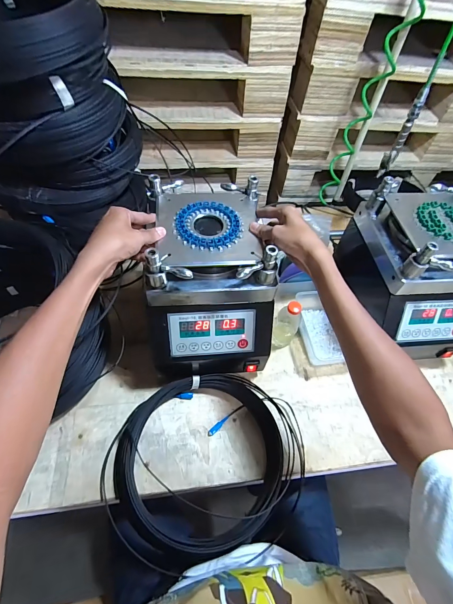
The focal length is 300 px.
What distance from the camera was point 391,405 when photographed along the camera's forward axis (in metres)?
0.329

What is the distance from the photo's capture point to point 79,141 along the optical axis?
0.566 m

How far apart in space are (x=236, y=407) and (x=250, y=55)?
846 millimetres

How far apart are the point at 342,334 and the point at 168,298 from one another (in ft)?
0.871

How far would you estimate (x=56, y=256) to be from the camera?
457 mm

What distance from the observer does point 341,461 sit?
1.830 ft

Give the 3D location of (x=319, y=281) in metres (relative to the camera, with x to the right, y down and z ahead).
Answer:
(0.129, -0.028, 0.412)

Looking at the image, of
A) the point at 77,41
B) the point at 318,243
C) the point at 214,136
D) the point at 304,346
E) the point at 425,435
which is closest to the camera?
the point at 425,435

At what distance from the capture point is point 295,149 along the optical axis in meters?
0.940

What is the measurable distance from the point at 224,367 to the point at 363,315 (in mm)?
319

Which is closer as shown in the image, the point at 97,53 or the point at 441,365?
the point at 97,53

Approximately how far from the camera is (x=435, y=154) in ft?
3.409

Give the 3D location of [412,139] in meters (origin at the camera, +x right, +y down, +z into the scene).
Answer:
(0.657, -0.572, 1.063)

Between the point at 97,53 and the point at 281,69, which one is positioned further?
the point at 281,69

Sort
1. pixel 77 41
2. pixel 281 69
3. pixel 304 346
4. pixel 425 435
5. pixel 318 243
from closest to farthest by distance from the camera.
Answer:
pixel 425 435 < pixel 318 243 < pixel 77 41 < pixel 304 346 < pixel 281 69

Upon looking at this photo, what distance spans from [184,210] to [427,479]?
479 millimetres

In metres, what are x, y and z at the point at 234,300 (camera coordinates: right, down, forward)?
(0.014, -0.002, 0.502)

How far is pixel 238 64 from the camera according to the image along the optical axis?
788 mm

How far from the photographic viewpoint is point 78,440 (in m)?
0.547

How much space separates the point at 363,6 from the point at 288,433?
975 millimetres

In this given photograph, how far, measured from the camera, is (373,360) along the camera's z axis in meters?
0.349

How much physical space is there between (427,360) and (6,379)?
2.744 feet
